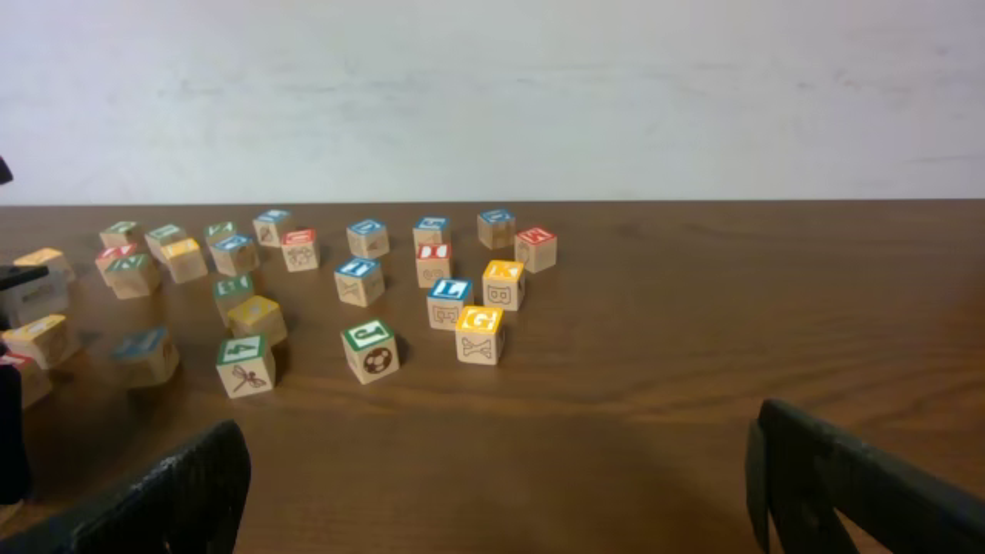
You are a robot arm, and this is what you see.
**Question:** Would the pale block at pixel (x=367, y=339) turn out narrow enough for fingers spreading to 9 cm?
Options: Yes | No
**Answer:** Yes

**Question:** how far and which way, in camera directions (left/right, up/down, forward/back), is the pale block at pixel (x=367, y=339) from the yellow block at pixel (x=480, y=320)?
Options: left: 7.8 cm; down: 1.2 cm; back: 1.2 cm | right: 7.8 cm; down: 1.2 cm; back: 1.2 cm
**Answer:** left: 7.8 cm; down: 1.2 cm; back: 1.2 cm

